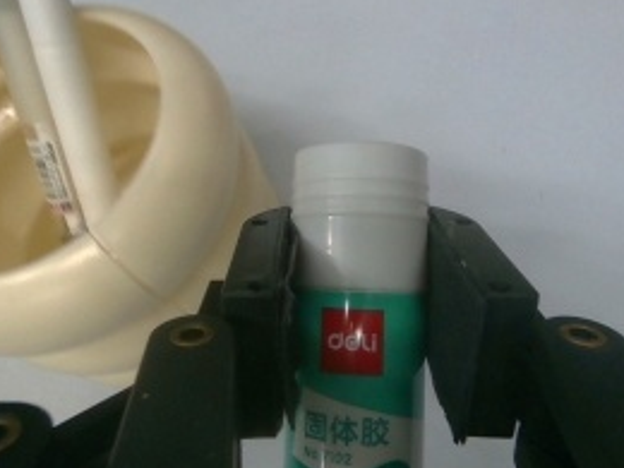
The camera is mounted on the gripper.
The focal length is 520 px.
[request] Camera-wise, the white pen at pixel (70, 94) or the glue stick at pixel (361, 334), which is closer?
A. the glue stick
B. the white pen
[reply] A. the glue stick
[request] Depth reading at the spot at pixel (555, 282)?
A. 19.1 cm
B. 39.9 cm
[reply] A. 19.1 cm
[request] How far does the spot at pixel (555, 147) lie from the point of view of this shot?
A. 10.7 cm
B. 21.2 cm
C. 5.4 cm
D. 2.7 cm
[reply] B. 21.2 cm
[request] The spot at pixel (15, 46) closer than 8 cm to the lens?
A. No
B. Yes
[reply] A. No
[request] camera to the spot at pixel (97, 315) distance pls
A. 1.5 cm
B. 12.1 cm
C. 3.0 cm
D. 6.1 cm
[reply] B. 12.1 cm
[request] Which one is farther, camera-wise: the spot at pixel (490, 51) or the spot at pixel (440, 330)?
A. the spot at pixel (490, 51)
B. the spot at pixel (440, 330)
[reply] A. the spot at pixel (490, 51)
[request] Can you tell how far the spot at pixel (73, 351) is from the camera?
A. 13.9 cm
B. 28.7 cm
[reply] A. 13.9 cm
[request] Could you work out the distance between the glue stick at pixel (361, 334) and the spot at pixel (73, 351)?
A. 9.0 cm
B. 13.3 cm
[reply] A. 9.0 cm
